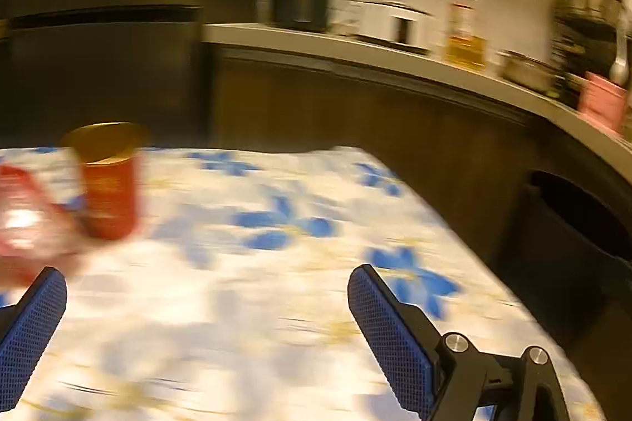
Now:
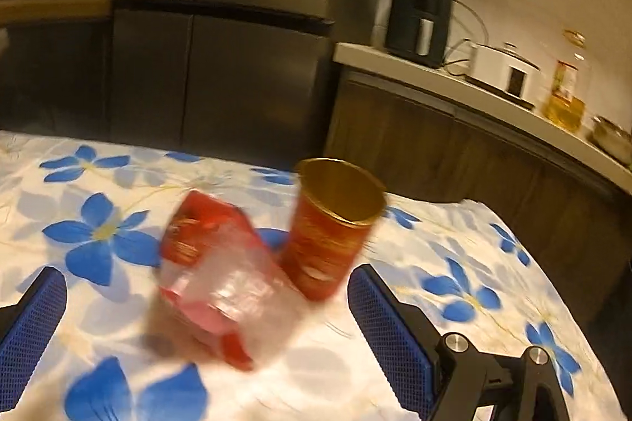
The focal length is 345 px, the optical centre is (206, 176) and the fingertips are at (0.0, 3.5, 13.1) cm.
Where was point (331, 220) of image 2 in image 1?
[82, 164]
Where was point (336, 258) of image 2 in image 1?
[107, 196]
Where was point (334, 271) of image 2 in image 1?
[116, 209]
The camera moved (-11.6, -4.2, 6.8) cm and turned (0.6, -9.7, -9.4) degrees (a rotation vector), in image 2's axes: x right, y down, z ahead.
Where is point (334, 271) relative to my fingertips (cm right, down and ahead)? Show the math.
In image 1: (116, 209)
Lens distortion: too large to triangulate
Depth by eye: about 20.6 cm
Right of the camera: about 8.3 cm
Down from the camera: about 6.1 cm
From the fingertips = (right, down, depth) - fingertips = (8.3, 6.1, 20.6) - (0.0, 3.5, 13.1) = (8.3, 2.6, 7.5) cm
Between the fingers? no
